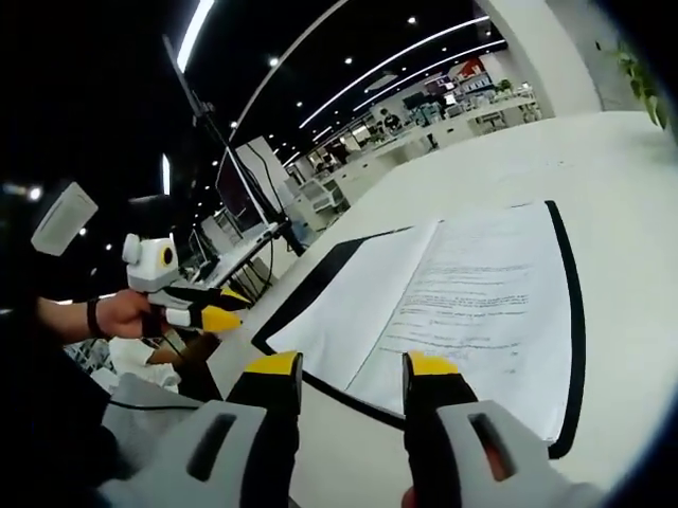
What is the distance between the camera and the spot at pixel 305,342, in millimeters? 296
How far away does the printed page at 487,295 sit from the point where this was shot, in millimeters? 182
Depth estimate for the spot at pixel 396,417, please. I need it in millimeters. 147
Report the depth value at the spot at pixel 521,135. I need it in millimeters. 495
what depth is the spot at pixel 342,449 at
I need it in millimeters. 141
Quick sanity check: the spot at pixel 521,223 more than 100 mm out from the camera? Yes.
